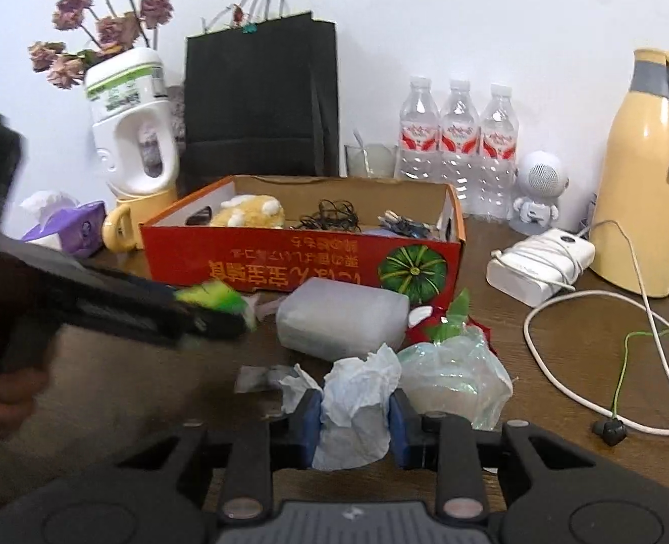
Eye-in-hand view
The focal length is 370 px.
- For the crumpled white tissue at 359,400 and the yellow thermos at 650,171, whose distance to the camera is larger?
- the yellow thermos
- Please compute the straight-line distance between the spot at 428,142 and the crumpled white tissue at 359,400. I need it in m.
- approximately 0.50 m
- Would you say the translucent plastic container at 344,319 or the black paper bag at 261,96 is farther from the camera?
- the black paper bag
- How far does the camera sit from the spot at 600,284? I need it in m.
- approximately 0.38 m
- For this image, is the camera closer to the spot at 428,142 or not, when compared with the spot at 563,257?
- no
